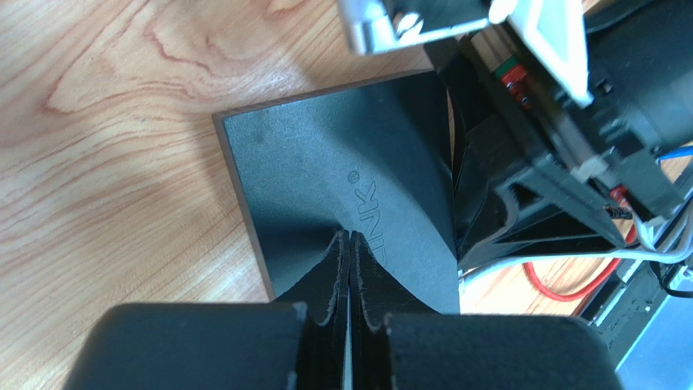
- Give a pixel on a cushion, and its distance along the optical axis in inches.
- I don't see any cushion in this image.
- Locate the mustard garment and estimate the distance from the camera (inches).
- I don't see any mustard garment in this image.
- Not the pixel distance, the real one: how far is pixel 141,280 from the flat matte-black rectangular switch at 341,179?
- 4 inches
